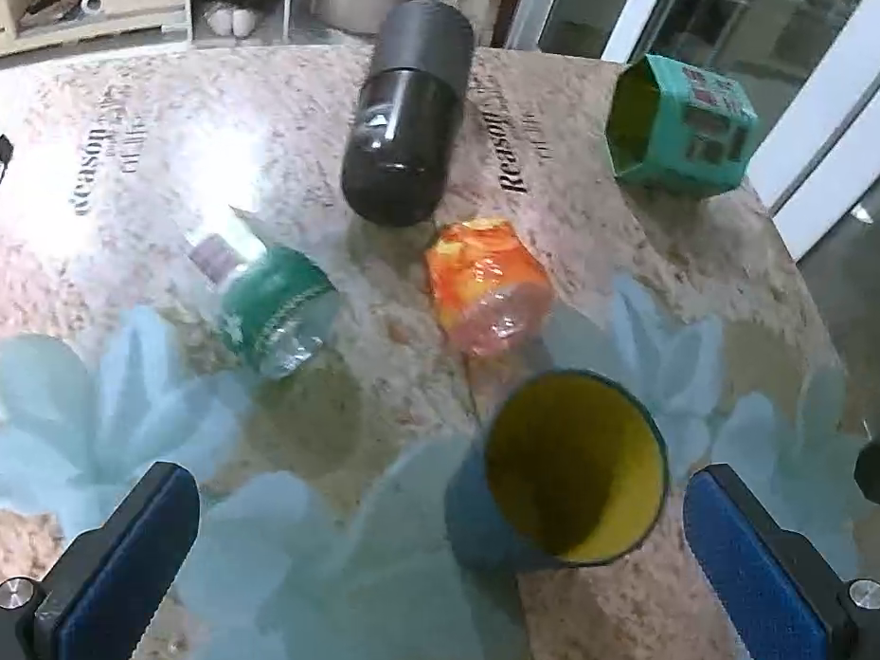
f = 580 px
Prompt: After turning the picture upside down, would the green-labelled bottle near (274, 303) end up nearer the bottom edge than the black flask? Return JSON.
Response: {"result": "no"}

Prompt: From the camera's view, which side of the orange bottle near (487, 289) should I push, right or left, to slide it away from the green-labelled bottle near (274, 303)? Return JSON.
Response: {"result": "left"}

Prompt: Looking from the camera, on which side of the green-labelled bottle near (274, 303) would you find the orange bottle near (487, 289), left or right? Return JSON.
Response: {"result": "right"}

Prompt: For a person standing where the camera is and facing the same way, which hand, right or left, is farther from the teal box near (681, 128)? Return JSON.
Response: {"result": "left"}

